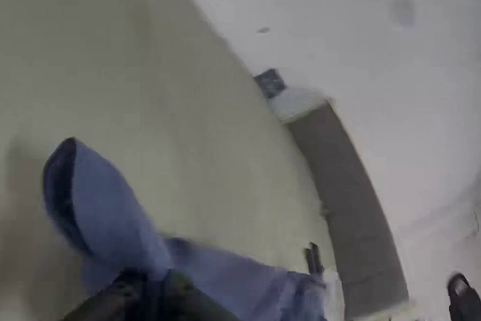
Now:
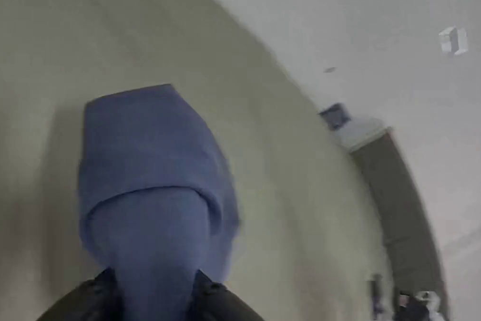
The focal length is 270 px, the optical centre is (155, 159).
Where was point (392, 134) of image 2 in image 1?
[332, 106]
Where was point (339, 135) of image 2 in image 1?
[275, 105]
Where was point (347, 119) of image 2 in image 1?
[283, 87]
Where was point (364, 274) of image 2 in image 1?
[301, 245]
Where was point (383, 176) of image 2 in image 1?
[322, 147]
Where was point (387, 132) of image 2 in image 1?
[328, 103]
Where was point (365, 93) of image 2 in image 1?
[303, 60]
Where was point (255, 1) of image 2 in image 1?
out of view
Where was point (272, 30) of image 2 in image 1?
out of view
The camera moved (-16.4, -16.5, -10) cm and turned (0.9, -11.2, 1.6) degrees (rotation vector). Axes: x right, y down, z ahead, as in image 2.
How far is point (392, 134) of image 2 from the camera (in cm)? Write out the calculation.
Same point in image 1: (332, 106)
Lens distortion: too large to triangulate
Estimated depth ≈ 122.1 cm
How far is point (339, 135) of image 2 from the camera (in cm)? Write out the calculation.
Same point in image 1: (275, 105)
Lens distortion: too large to triangulate
Estimated depth ≈ 139.8 cm
